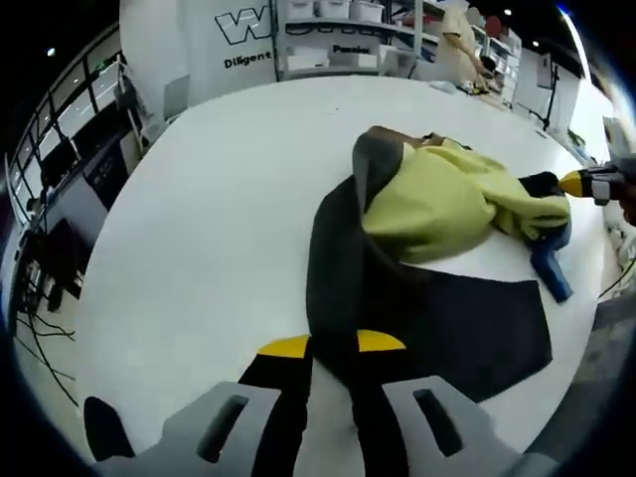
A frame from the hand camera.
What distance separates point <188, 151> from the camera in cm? 32
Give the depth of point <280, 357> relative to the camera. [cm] 8
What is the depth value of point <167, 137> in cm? 42
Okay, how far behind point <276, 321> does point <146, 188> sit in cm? 13
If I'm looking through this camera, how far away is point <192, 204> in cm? 21
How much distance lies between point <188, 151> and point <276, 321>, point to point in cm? 37
